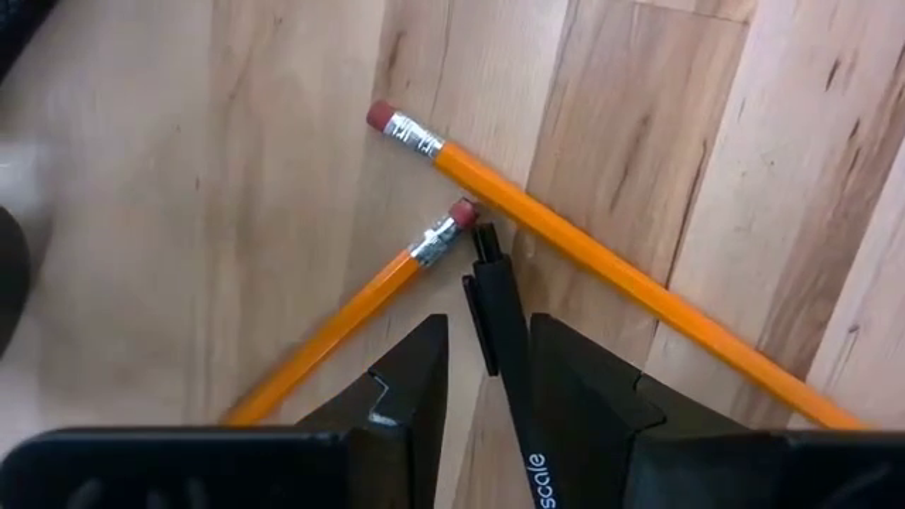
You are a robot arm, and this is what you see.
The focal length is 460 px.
Operator: Are the gripper fingertips closer than 80mm to the orange pencil @ <457, 163>?
A) No
B) Yes
Robot: B) Yes
